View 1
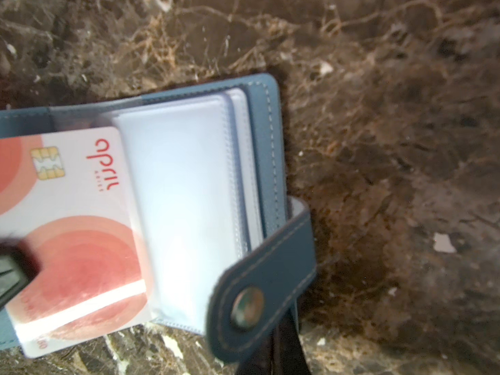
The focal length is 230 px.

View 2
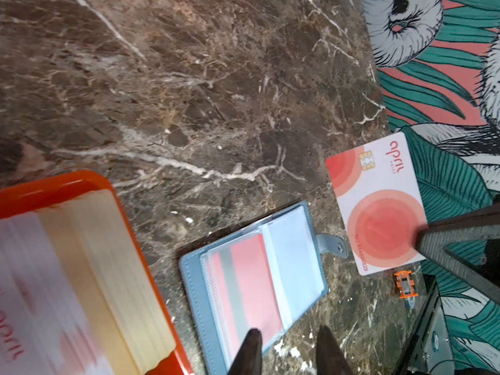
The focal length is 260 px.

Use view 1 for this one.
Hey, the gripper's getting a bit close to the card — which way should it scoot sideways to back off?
Right

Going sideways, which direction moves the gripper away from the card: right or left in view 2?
Left

